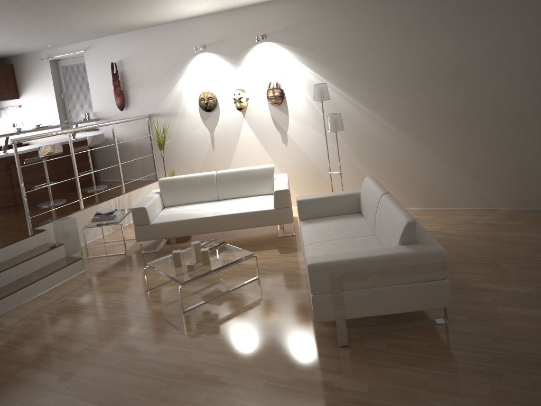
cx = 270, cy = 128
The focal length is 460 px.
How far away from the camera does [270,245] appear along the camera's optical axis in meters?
5.06

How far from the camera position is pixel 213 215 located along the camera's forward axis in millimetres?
5138

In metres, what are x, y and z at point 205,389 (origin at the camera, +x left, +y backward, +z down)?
(0.39, -2.77, 1.56)

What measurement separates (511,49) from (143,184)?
5.28 m

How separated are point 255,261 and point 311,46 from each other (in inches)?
114

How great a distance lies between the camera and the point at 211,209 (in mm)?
5342

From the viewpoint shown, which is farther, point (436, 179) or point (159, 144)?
point (159, 144)

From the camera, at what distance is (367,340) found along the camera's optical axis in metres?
3.05

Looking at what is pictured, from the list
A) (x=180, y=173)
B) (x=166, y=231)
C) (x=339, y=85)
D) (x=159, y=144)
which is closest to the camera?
(x=166, y=231)

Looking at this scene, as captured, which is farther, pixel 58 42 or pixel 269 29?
pixel 58 42

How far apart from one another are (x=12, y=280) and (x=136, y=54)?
375 cm

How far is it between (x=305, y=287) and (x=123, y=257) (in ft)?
7.82

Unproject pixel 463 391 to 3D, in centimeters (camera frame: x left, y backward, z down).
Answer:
(-103, -247, 141)

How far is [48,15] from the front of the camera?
5129 millimetres

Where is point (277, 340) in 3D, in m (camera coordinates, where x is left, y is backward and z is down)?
(-0.05, -3.20, 1.46)

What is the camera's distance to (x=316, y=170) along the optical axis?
242 inches

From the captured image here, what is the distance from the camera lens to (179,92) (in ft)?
22.7

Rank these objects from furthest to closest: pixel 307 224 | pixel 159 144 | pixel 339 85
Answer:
pixel 159 144 → pixel 339 85 → pixel 307 224

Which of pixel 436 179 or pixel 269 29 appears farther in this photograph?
pixel 269 29

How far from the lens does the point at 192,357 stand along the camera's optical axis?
3126mm

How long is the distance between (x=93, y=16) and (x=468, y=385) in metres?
5.15

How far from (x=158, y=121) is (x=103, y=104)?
1.14 metres

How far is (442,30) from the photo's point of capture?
5224 millimetres
